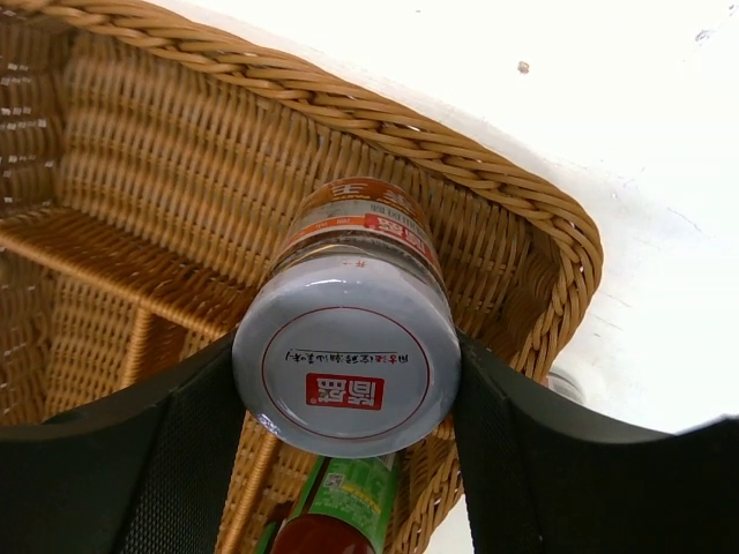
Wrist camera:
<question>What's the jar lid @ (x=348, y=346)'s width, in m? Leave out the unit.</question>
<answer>0.059</answer>
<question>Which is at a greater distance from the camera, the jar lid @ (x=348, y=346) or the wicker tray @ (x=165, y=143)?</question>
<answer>wicker tray</answer>
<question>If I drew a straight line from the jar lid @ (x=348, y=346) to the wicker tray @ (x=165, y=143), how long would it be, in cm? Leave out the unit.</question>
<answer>19.2</answer>
